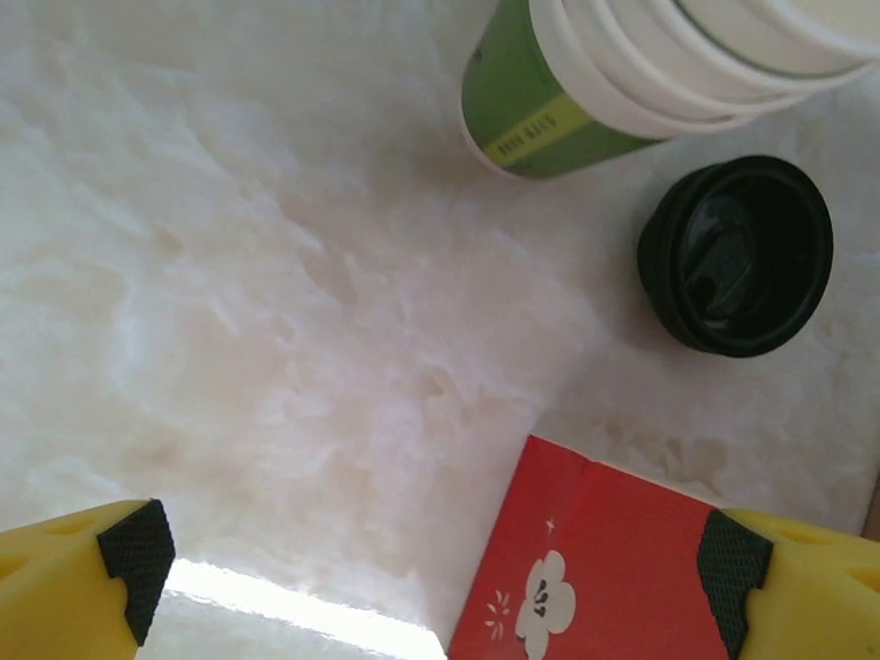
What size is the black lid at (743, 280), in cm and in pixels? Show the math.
True size ~ 8.7 cm
Endpoints: (714, 167), (762, 352)
Size in pixels = sqrt((762 - 714)**2 + (352 - 167)**2) = 191 px
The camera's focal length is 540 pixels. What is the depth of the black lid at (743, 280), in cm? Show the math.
Distance from the camera = focal length * true size / size in pixels = 540 * 8.7 / 191 = 24.6 cm
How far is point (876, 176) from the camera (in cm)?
30.5
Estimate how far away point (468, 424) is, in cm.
24.4
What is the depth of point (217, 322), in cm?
21.5
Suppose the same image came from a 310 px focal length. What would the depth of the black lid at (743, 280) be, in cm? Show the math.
Distance from the camera = focal length * true size / size in pixels = 310 * 8.7 / 191 = 14.1 cm
